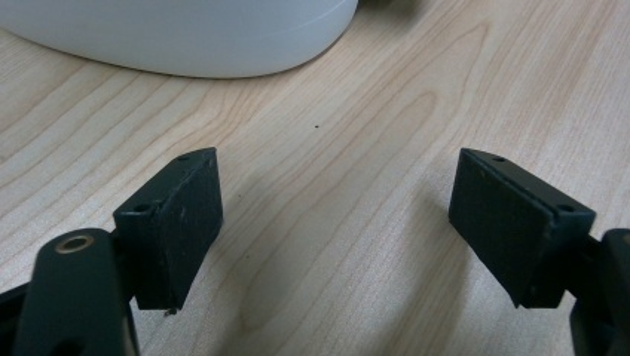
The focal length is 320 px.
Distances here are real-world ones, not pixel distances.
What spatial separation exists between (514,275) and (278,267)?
0.203ft

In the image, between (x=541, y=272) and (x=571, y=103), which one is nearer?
(x=541, y=272)

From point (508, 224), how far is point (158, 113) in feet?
0.390

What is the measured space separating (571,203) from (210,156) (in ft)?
0.269

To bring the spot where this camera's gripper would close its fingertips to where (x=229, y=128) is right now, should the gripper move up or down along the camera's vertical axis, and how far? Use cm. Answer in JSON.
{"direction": "up", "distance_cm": 2.0}

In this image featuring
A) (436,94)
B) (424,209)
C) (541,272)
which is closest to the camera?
(541,272)

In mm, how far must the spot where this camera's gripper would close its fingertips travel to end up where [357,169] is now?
7

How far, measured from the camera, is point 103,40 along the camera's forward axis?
0.118m

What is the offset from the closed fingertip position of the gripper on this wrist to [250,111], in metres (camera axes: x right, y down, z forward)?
(-0.034, -0.027, 0.010)

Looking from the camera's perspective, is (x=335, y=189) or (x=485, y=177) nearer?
(x=485, y=177)

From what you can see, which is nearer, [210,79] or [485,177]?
[485,177]

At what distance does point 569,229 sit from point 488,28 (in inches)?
4.58

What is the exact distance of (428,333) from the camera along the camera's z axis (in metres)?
0.091

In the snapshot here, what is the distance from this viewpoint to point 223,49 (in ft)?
0.369

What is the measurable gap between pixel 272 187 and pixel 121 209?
0.053 metres

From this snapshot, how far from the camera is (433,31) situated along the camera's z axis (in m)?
0.141

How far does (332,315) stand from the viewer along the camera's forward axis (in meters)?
0.093

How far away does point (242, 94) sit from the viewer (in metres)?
0.125

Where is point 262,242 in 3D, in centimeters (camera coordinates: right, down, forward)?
(-1.7, 2.0, 10.1)

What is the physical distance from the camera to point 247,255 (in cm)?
10.0

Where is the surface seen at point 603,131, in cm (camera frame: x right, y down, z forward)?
(10.8, -1.8, 12.0)

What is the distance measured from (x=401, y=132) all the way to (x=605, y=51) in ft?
0.332

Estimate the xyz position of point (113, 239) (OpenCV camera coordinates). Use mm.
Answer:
(-40, 12, 64)

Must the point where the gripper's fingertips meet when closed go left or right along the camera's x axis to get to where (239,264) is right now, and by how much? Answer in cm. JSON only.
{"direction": "left", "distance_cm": 3.3}

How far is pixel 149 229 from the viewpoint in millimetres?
61

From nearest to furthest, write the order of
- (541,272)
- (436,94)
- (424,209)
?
1. (541,272)
2. (424,209)
3. (436,94)

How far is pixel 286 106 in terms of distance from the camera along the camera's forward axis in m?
0.123
